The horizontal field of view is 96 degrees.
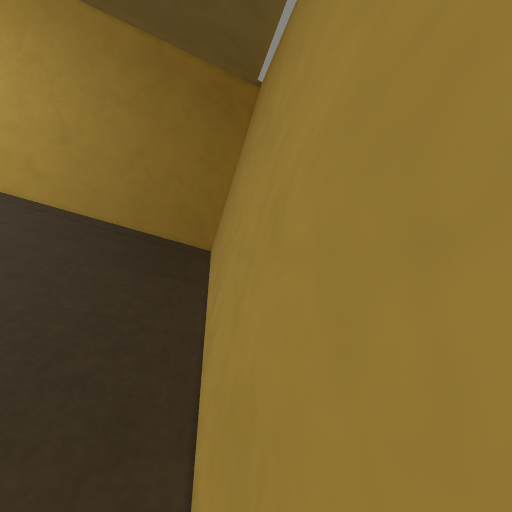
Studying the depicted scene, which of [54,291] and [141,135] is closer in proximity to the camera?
[54,291]

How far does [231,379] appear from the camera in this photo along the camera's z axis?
865 millimetres

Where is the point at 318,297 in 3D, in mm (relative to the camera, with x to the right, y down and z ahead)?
(125, 83, 455)

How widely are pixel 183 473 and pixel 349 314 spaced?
1.172 metres

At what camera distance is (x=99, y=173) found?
4.133 metres

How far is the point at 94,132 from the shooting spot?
395.8 centimetres

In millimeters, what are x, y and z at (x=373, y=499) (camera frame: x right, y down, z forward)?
(127, 263, 245)

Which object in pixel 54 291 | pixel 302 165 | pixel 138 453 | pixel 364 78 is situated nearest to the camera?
pixel 364 78

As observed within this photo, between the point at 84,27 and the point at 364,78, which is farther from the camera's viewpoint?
the point at 84,27

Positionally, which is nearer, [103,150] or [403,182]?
[403,182]

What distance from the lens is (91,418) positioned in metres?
1.085

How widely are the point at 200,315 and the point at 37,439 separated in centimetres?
138.9

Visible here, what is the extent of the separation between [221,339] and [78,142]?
465.6 cm

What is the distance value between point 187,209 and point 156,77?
7.399 ft

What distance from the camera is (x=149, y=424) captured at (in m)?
1.145

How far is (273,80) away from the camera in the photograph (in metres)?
2.401

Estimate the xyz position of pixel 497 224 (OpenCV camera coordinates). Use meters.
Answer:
(0.221, -0.029, 0.208)

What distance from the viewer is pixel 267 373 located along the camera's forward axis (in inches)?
22.86

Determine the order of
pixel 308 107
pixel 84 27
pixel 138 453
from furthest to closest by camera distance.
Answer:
pixel 84 27, pixel 138 453, pixel 308 107

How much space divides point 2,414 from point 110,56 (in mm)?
4980

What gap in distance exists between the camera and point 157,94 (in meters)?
3.967

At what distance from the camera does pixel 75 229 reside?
3.420 metres

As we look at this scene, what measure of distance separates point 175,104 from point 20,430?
464.4 cm
